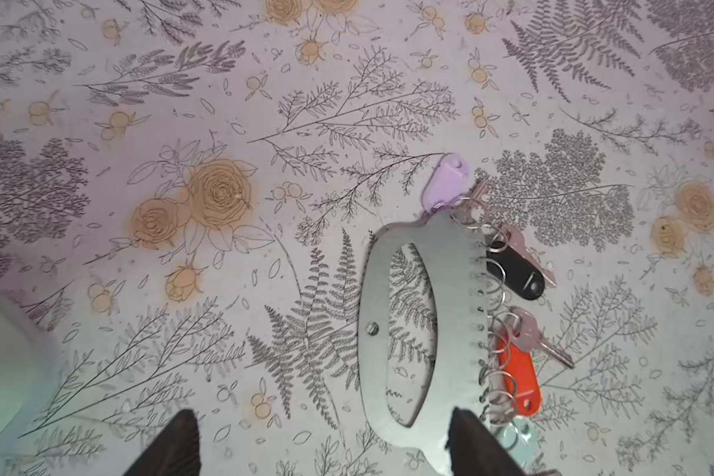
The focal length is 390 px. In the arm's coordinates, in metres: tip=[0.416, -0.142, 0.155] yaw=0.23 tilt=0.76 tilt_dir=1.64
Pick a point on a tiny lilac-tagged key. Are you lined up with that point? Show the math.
Tiny lilac-tagged key: at (443, 189)
Going straight down, the gripper lands at: (285, 372)
Offset right in the picture ~ 0.108 m
Offset up in the picture ~ 0.110 m
Picture right, in the arm's axes = (cos(yaw), sin(yaw)) = (cos(0.23), sin(0.23)) = (0.974, 0.228)
Picture up, in the arm's axes = (-sin(yaw), cos(yaw)) = (-0.228, 0.974)
Move = offset right * picture right + offset up * picture up = 0.108 * (0.974, 0.228) + 0.110 * (-0.228, 0.974) = (0.080, 0.132) m
New position = tip + move = (0.416, -0.142) + (0.080, 0.132) = (0.496, -0.010) m
Distance to move = sqrt(0.080**2 + 0.132**2) = 0.154 m
Lined up (within 0.02 m)? 0.154 >= 0.02, so no
